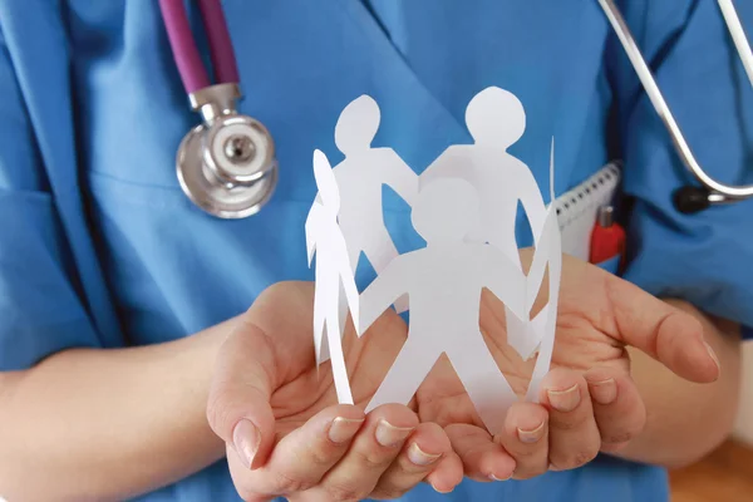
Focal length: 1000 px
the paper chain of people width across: 0.086 m
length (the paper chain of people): 0.123 m
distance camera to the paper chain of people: 0.336 m
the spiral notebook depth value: 0.453 m
